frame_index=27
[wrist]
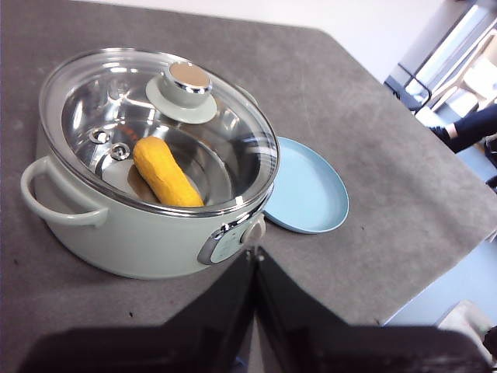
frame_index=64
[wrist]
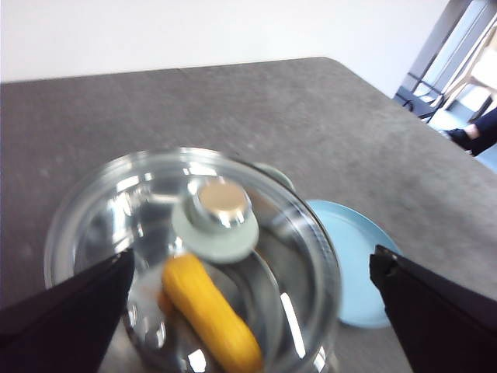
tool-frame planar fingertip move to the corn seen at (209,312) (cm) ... 4.0 left; 14.4 down
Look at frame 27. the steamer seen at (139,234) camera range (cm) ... 30.8
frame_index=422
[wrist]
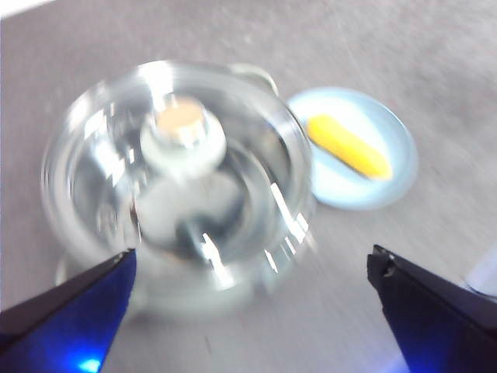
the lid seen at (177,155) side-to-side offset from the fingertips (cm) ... 6.3 left
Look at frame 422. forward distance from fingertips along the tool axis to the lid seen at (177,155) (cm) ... 16.6
